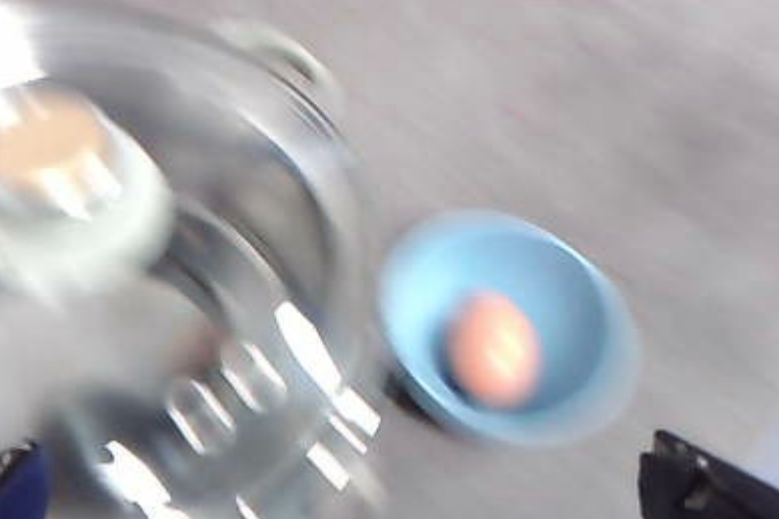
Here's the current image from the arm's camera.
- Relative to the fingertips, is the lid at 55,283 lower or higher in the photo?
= Higher.
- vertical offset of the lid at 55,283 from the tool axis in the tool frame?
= 3.5 centimeters down.
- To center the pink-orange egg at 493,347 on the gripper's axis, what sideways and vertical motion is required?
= 7.3 centimeters to the right, then 11.8 centimeters down.
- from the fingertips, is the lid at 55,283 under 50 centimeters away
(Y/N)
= Y.
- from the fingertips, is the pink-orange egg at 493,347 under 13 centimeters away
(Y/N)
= N.
